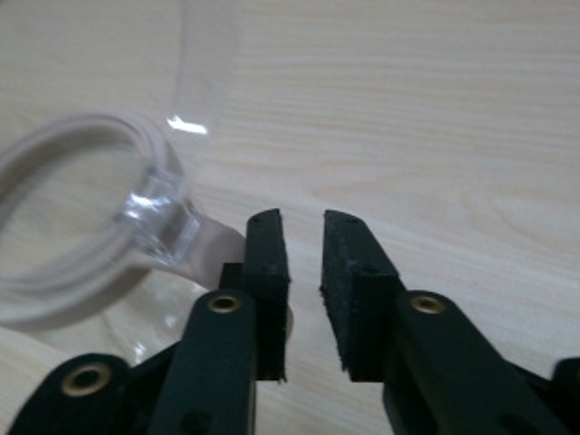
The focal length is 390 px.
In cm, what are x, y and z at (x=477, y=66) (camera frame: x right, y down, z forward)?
(11.9, -9.7, 25.8)

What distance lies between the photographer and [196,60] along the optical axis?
31.6cm

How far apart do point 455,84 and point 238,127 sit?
140 mm

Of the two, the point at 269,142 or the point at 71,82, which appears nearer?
the point at 269,142

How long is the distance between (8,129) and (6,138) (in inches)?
0.48

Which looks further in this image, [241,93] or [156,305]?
[241,93]

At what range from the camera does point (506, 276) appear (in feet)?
0.587

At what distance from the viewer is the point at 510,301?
173 mm

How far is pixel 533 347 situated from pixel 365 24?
24.9cm

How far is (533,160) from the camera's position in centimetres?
21.1

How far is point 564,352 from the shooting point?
0.522 feet

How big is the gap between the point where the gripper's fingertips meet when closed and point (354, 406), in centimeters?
8.5

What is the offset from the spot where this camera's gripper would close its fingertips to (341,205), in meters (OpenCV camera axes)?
(0.025, -0.015, 0.102)

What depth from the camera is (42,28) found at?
1.332ft

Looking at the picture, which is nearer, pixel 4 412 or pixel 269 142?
pixel 4 412

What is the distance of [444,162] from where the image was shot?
21.9 centimetres

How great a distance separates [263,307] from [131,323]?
144 mm

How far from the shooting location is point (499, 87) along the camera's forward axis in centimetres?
24.4

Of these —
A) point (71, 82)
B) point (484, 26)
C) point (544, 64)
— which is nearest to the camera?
point (544, 64)

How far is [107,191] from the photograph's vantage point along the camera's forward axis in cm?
24.8

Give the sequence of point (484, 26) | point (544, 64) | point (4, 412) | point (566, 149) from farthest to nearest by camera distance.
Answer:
1. point (484, 26)
2. point (544, 64)
3. point (566, 149)
4. point (4, 412)

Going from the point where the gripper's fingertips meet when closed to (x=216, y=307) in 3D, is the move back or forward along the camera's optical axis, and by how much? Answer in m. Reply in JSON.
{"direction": "back", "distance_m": 0.042}

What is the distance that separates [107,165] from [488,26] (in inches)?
10.98

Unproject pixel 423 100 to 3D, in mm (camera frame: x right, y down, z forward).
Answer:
(82, -72, 248)

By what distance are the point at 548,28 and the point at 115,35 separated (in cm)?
35.5

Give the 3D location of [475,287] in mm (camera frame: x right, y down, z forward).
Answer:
(82, 31, 178)

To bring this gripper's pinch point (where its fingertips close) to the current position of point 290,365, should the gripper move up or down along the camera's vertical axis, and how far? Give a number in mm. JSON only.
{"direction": "down", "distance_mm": 56}
